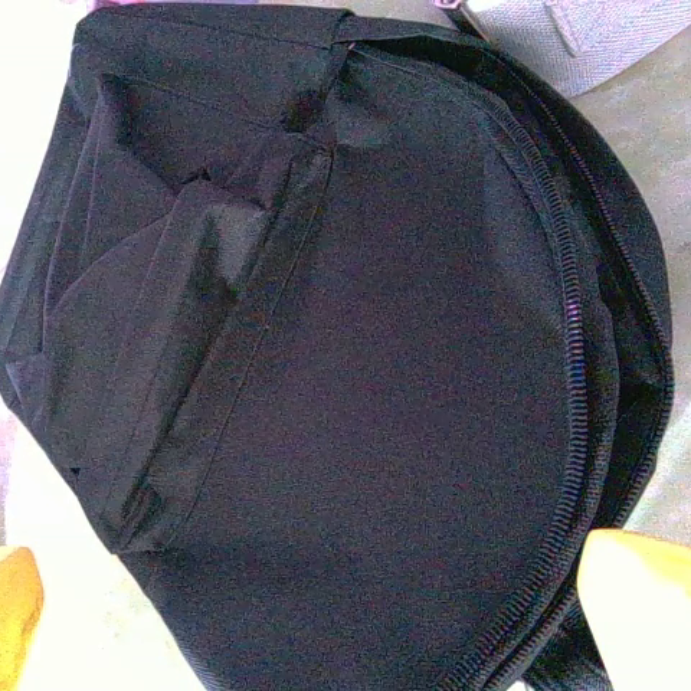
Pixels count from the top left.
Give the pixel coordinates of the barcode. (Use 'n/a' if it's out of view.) n/a
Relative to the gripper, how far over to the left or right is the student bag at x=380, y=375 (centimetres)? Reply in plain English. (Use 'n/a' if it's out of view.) 3.0 centimetres to the right to line up with the student bag at x=380, y=375.
